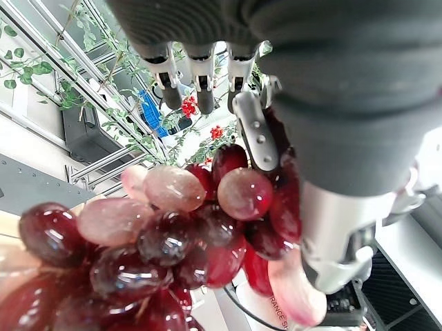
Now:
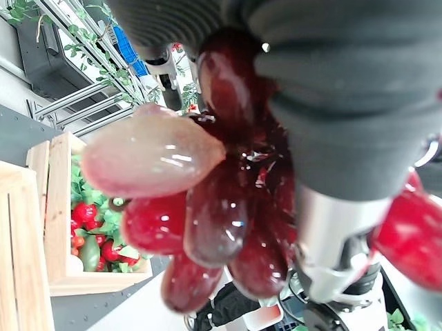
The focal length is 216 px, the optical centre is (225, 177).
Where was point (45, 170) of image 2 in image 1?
hidden
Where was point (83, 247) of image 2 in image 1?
hidden
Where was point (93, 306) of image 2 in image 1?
out of view
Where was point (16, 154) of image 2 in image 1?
hidden
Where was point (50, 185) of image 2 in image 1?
hidden
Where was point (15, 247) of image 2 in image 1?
hidden
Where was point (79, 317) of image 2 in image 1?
out of view
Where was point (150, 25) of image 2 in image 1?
on the gripper
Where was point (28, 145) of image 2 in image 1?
hidden
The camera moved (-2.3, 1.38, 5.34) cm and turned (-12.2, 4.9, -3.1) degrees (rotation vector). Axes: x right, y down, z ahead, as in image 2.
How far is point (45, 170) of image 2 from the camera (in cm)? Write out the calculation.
Match in image 1: hidden, so can't triangulate
Depth ≈ 45.4 cm
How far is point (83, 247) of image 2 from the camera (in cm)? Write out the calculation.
Match in image 1: hidden, so can't triangulate
Depth ≈ 44.9 cm
